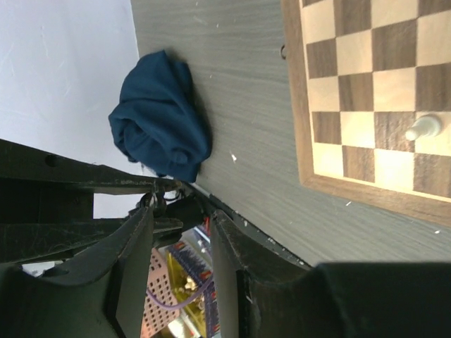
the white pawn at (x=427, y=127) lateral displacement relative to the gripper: Right: 168 millimeters
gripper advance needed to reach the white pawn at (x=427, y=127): 73 millimeters
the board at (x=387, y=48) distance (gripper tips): 195 millimeters
